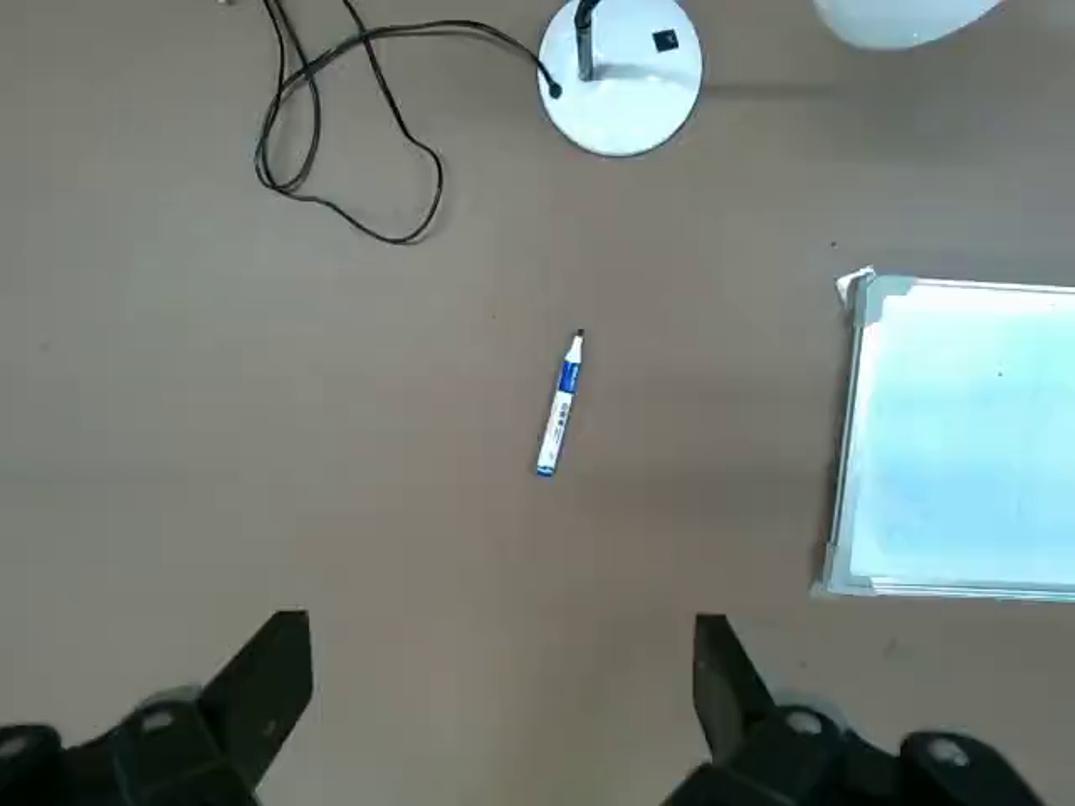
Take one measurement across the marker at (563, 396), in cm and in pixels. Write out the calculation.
True span: about 13.7 cm
Edges: (543, 476), (581, 329)
Apparent span = sqrt((581 - 543)^2 + (476 - 329)^2) = 152 px
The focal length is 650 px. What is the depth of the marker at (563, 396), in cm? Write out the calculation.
Depth = focal length * true span / apparent span = 650 * 13.7 / 152 = 58.6 cm
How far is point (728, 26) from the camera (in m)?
0.552
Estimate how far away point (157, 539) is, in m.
0.613
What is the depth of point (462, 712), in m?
0.638
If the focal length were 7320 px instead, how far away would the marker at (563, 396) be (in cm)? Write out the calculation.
Depth = focal length * true span / apparent span = 7320 * 13.7 / 152 = 659.8 cm
